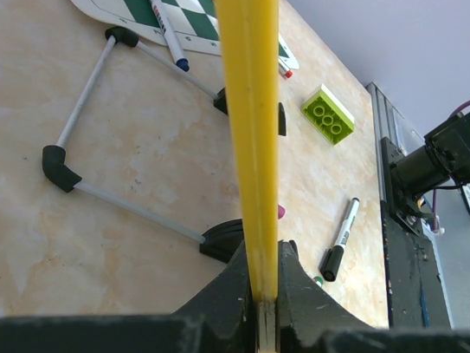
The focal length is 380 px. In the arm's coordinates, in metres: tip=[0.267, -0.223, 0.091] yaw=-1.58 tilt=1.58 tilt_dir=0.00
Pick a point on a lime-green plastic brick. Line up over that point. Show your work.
Lime-green plastic brick: at (327, 114)
Where the gripper would land: (165, 319)
Error right in the picture ≈ 0.157 m
Error up in the picture ≈ 0.306 m
Picture right, in the arm's axes = (cos(yaw), sin(yaw)) = (cos(-1.58), sin(-1.58)) = (-0.009, -1.000)
Picture up, in the arm's axes = (-sin(yaw), cos(yaw)) = (1.000, -0.009)
Move = error right × picture right + error up × picture up = 0.157 × (-0.009, -1.000) + 0.306 × (1.000, -0.009) = (0.305, -0.160) m
Goal = tip + move = (0.267, -0.223) + (0.305, -0.160) = (0.572, -0.383) m
Length of the move = √(0.305² + (-0.160)²) = 0.344 m
Lined up before the move (within 0.02 m)? 0.344 ≥ 0.02, so no
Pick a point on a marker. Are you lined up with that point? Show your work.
Marker: at (331, 258)
Where the gripper would land: (165, 319)
Error right in the picture ≈ 0.146 m
Error up in the picture ≈ 0.097 m
Picture right, in the arm's axes = (cos(yaw), sin(yaw)) = (cos(-1.58), sin(-1.58)) = (-0.009, -1.000)
Picture up, in the arm's axes = (-sin(yaw), cos(yaw)) = (1.000, -0.009)
Move = error right × picture right + error up × picture up = 0.146 × (-0.009, -1.000) + 0.097 × (1.000, -0.009) = (0.096, -0.147) m
Goal = tip + move = (0.267, -0.223) + (0.096, -0.147) = (0.363, -0.370) m
Length of the move = √(0.096² + (-0.147)²) = 0.176 m
Lined up (within 0.02 m)? 0.176 ≥ 0.02, so no
